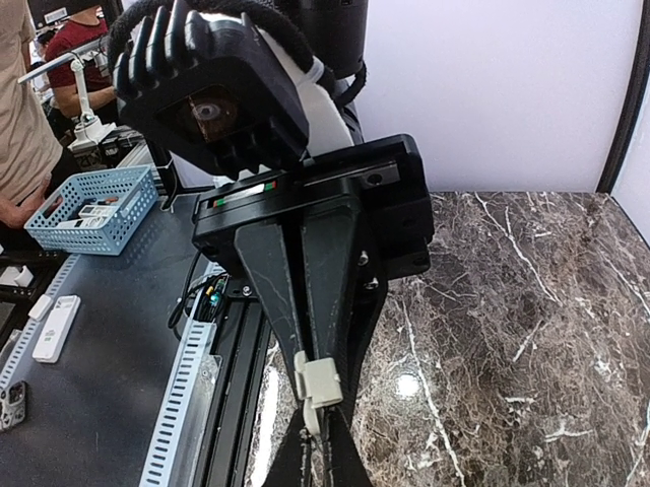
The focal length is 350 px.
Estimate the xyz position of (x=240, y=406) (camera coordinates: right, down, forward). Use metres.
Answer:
(-0.091, 0.195, 0.381)

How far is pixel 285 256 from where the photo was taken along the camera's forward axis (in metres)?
0.121

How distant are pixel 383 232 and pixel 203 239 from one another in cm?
7.7

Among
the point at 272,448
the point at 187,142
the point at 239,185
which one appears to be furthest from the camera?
the point at 272,448

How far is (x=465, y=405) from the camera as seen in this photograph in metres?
0.349

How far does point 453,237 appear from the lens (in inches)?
21.63

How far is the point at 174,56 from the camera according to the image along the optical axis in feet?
0.198

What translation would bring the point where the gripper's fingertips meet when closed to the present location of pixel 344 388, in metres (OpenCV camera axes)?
(0.009, -0.004, 0.016)

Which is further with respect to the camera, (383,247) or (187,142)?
(383,247)

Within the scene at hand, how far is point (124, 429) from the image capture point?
1.175 ft

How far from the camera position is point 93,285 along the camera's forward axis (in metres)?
0.558

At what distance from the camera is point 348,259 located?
114mm

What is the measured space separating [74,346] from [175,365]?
0.205m

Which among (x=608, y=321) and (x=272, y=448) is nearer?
(x=272, y=448)

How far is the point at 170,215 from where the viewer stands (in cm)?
68.7

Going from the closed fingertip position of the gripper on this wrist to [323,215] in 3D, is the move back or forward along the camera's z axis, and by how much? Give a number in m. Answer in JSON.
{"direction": "forward", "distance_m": 0.027}

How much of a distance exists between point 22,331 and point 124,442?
0.354 metres

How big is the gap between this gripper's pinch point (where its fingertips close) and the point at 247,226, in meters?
0.074

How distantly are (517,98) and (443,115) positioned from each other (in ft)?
0.509

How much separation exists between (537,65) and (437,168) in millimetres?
297

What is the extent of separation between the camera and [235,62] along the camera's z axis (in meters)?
0.064

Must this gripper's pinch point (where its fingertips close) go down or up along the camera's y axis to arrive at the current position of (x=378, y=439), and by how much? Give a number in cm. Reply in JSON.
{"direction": "down", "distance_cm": 16.3}

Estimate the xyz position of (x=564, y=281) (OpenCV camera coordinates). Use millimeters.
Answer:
(390, 58, 449)

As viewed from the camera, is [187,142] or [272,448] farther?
[272,448]

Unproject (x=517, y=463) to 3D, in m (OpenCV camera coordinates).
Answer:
(0.221, 0.240, 0.285)

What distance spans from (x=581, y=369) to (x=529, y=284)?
0.156m

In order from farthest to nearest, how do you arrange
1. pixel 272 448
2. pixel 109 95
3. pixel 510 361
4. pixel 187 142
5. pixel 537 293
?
pixel 109 95 > pixel 537 293 > pixel 510 361 > pixel 272 448 > pixel 187 142
